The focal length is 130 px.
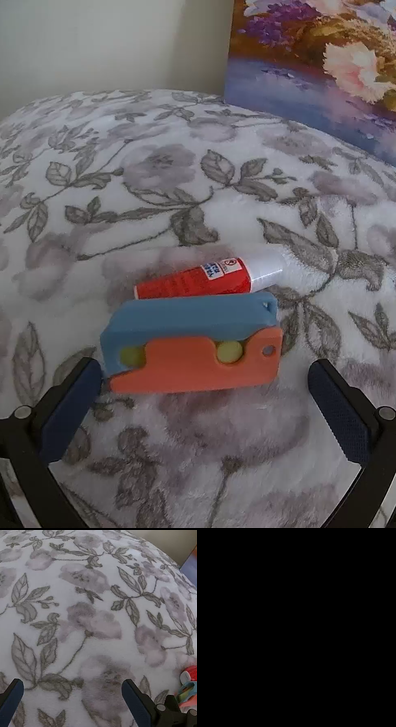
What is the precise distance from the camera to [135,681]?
13.8 centimetres

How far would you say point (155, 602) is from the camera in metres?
0.198

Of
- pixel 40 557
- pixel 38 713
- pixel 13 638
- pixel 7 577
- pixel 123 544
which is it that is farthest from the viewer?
pixel 123 544

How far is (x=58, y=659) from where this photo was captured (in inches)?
5.02

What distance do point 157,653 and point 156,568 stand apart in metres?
0.191

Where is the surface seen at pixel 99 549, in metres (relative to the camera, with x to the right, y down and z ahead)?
(0.011, -0.155, 0.224)

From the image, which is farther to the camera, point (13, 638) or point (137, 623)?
point (137, 623)

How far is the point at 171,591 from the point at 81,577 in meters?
0.178

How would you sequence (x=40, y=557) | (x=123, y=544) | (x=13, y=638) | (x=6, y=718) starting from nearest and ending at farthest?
(x=6, y=718)
(x=13, y=638)
(x=40, y=557)
(x=123, y=544)

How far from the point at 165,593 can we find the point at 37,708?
0.261 m

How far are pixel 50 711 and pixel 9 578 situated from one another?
7.53 inches

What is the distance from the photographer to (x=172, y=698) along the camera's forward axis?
12.9 cm

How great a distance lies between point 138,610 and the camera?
0.592ft

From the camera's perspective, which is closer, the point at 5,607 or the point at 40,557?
the point at 5,607

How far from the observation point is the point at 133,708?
8.5 centimetres

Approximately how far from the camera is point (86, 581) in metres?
0.178

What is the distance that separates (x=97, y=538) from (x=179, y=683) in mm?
311

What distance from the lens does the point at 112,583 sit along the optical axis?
18.9 cm

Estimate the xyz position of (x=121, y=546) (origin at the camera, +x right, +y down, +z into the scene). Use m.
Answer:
(0.060, -0.181, 0.248)

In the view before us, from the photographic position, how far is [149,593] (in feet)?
0.665

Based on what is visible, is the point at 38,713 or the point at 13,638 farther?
the point at 13,638

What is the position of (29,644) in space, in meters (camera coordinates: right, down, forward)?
(-0.073, 0.016, 0.126)

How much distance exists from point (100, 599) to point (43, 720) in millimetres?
159
